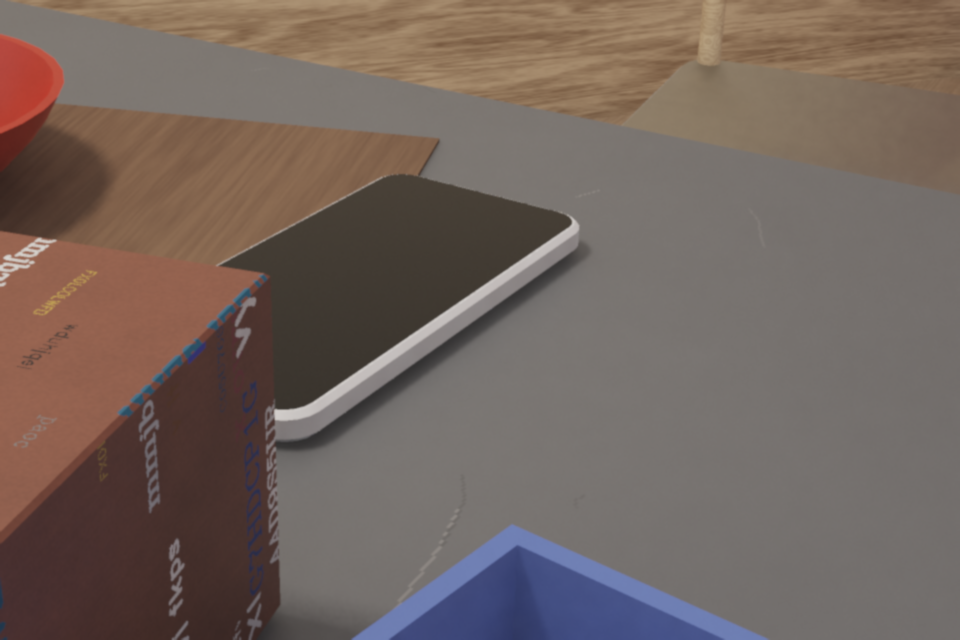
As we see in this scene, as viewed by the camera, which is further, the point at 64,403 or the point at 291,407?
the point at 291,407

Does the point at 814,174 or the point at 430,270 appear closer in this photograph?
the point at 430,270

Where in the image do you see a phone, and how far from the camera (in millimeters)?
(389, 285), 428 millimeters

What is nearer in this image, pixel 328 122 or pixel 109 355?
pixel 109 355

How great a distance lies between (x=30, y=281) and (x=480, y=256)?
0.607 ft

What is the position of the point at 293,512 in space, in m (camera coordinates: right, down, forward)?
(-0.040, 0.041, 0.349)

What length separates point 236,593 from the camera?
0.293m

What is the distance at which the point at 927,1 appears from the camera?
3.379 meters

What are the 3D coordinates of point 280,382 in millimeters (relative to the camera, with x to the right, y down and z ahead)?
(-46, 14, 380)

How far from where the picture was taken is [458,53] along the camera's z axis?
3.015 metres

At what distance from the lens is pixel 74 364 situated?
25.3 cm

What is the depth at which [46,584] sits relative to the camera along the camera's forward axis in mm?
224

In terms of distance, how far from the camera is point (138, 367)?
0.252 metres

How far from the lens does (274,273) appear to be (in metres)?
0.433

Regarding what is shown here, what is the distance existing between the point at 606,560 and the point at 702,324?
115mm

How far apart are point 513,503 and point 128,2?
2.522 m

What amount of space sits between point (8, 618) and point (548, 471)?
17.0 centimetres

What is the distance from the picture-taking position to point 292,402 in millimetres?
372
